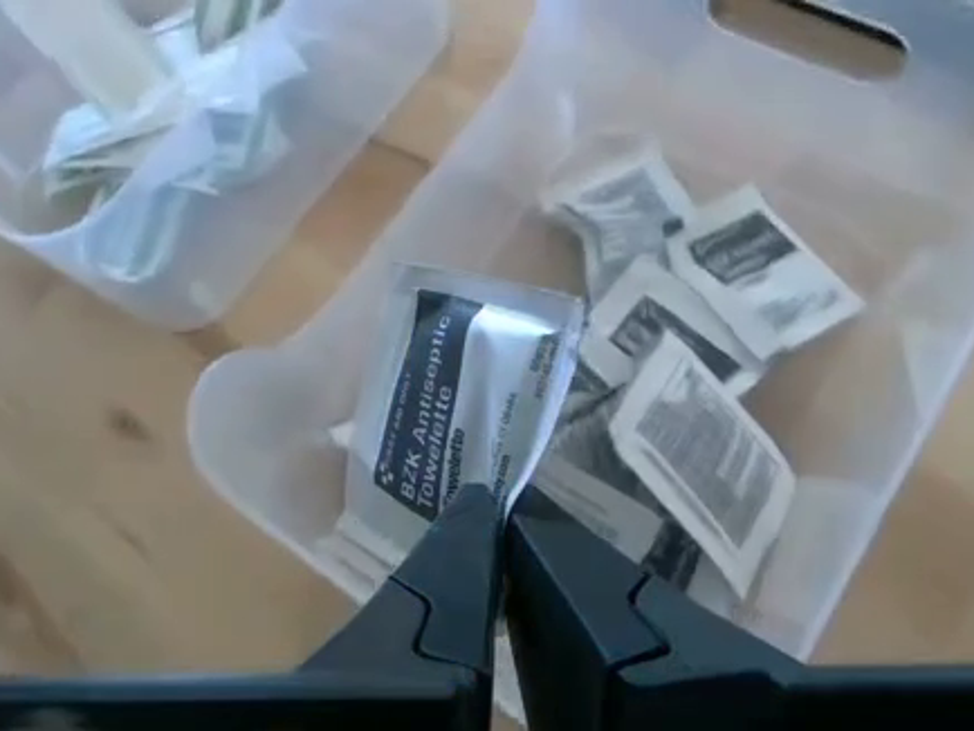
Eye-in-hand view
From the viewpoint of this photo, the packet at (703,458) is 18.7 centimetres away.
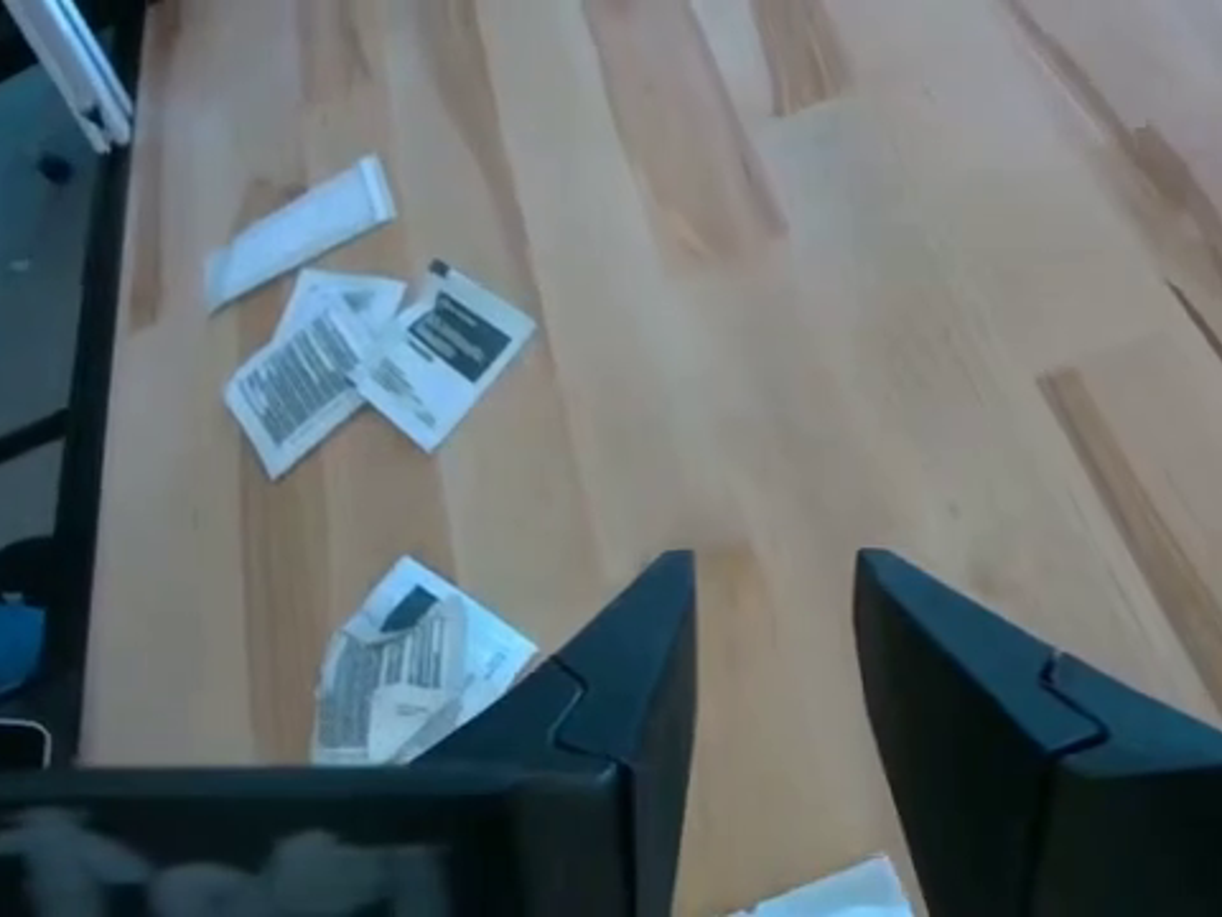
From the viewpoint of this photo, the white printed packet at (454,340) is 28.7 centimetres away.
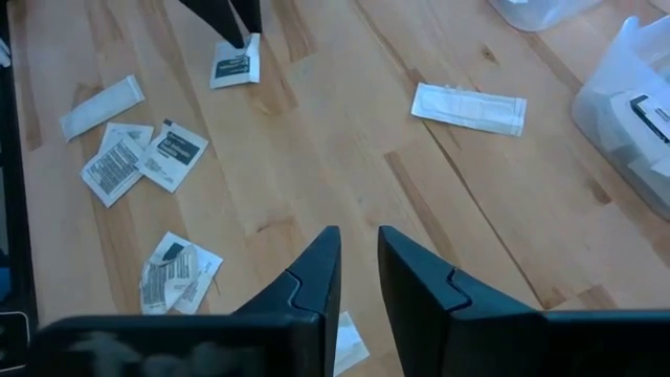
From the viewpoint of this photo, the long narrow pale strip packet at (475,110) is 28.7 centimetres away.
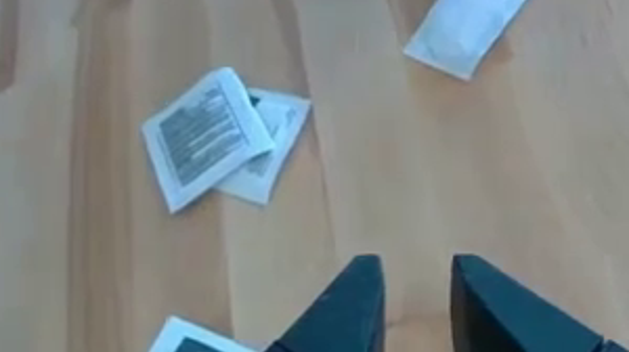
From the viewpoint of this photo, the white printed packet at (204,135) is 30.4 centimetres away.
